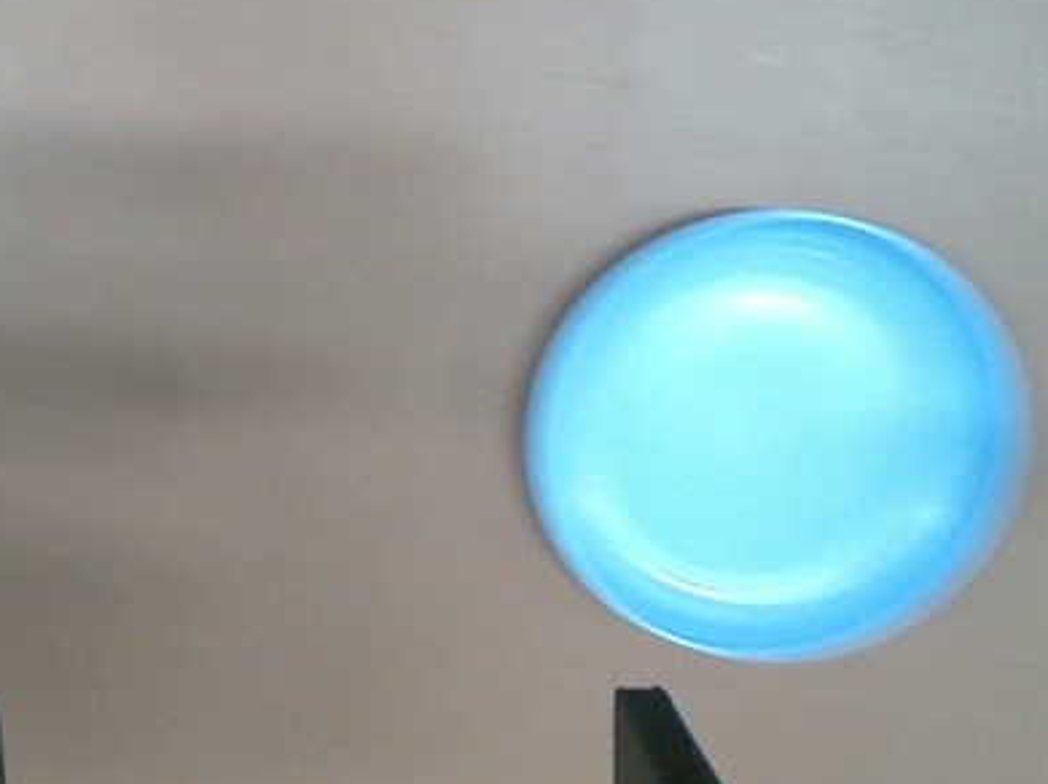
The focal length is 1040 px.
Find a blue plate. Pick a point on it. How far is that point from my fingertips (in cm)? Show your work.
Where the fingertips would meet: pixel (309, 707), depth ~ 16.4 cm
Blue plate: pixel (780, 406), depth ~ 44.8 cm
Forward = object depth - fingertip depth = 44.8 - 16.4 = 28.4 cm
Right of the fingertips ~ 18.5 cm
Down from the fingertips ~ -2.6 cm
Straight-line distance = sqrt(forward**2 + right**2 + down**2) = sqrt(28.4**2 + 18.5**2 + (-2.6)**2) = 34.0 cm
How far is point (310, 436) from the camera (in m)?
0.478
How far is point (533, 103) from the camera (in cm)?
43.8
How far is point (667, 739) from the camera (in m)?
0.130
